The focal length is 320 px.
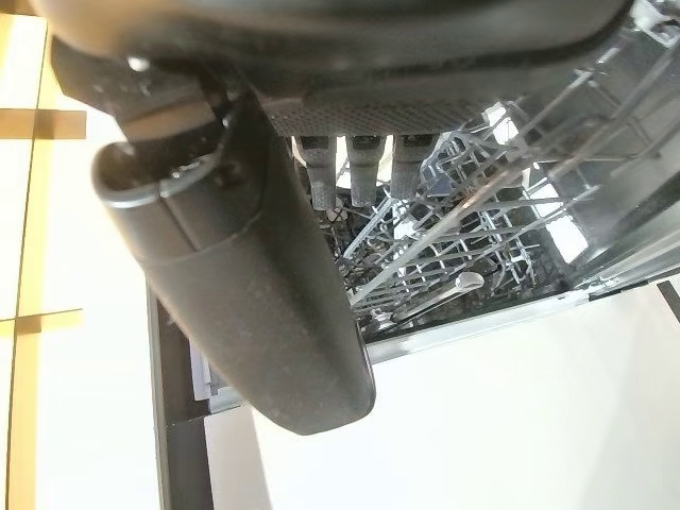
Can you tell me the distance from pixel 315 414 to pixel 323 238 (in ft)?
0.171

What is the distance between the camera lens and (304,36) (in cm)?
4.1

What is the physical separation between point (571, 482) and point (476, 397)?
0.480 ft

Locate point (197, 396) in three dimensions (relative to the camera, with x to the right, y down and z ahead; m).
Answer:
(-0.116, 0.105, 0.262)

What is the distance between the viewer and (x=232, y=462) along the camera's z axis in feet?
0.794

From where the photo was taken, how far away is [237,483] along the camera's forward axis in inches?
9.31

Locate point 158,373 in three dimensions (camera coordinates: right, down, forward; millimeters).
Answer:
(-136, 79, 242)

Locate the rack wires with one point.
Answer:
(477, 243)

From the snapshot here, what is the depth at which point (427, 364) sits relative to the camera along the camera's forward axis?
36.8 cm

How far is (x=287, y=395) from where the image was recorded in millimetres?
80

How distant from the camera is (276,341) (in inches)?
2.62

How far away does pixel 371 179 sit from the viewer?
0.476 ft

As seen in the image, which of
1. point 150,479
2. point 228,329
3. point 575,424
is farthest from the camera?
point 575,424

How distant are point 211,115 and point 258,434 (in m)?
0.268

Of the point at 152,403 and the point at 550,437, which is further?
the point at 550,437

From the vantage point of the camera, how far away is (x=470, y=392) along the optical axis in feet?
1.225

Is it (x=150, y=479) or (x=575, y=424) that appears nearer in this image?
(x=150, y=479)

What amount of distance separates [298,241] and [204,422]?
0.796 ft
